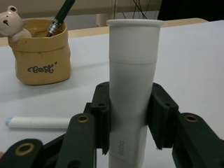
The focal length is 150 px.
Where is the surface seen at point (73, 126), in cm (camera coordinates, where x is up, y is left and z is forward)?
(-1.8, 1.7, 6.5)

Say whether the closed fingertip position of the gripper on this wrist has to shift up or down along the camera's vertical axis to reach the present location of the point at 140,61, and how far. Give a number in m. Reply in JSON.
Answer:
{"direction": "up", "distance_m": 0.017}

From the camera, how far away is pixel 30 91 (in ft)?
0.719

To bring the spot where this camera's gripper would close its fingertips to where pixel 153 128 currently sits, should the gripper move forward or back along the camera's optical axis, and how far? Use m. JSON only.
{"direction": "back", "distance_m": 0.031}

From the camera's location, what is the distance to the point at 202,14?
117.5 cm

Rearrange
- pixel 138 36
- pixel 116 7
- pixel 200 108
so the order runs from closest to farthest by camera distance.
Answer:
1. pixel 138 36
2. pixel 200 108
3. pixel 116 7

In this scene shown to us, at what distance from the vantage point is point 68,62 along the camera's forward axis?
0.743 feet

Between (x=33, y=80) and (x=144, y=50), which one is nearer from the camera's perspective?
(x=144, y=50)

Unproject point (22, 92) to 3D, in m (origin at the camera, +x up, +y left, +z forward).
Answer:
(-0.013, 0.127, 0.217)

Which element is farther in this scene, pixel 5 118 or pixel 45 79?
pixel 45 79

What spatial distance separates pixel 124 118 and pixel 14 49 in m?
0.177

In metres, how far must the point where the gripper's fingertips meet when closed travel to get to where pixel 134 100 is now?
0.033

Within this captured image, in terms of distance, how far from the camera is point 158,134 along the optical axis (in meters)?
0.075

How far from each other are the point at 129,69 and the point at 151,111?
0.028 m

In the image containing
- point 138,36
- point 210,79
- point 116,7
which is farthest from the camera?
point 116,7

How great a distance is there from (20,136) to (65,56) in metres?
0.114

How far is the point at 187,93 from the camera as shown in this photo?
23.8 cm

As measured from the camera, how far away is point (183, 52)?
1.116 ft

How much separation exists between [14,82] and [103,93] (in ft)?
0.663

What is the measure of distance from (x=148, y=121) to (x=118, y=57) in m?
0.042

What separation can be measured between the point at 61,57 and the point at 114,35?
158 mm

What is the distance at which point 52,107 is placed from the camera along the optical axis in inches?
7.87

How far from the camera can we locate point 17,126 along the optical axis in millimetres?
170

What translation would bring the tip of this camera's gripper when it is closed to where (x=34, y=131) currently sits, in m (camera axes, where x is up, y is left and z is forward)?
(-0.048, 0.100, 0.060)

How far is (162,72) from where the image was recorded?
27.7cm

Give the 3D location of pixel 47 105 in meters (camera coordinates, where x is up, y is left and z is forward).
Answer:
(-0.029, 0.086, 0.201)
